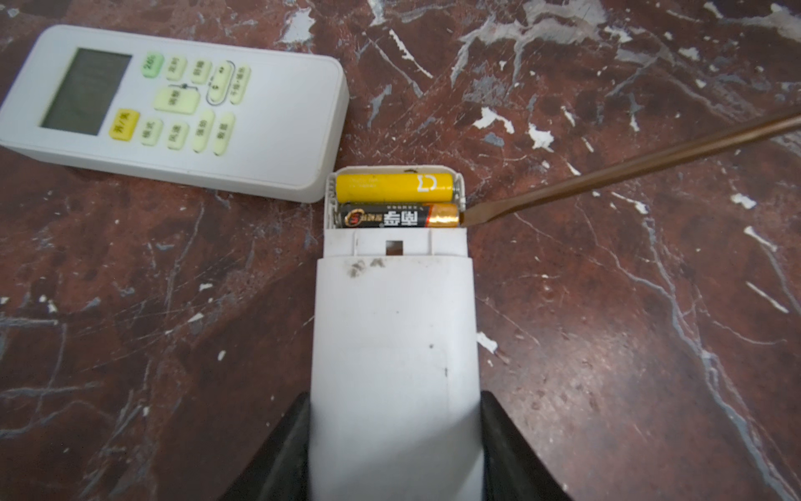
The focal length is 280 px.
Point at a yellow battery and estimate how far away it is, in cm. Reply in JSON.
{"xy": [368, 188], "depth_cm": 10.0}
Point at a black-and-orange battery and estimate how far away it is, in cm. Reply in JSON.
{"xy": [357, 214], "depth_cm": 9.8}
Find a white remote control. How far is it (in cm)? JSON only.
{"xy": [210, 115], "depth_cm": 10.6}
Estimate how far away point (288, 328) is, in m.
0.106
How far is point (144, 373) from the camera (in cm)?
10.4
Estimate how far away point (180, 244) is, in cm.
11.4
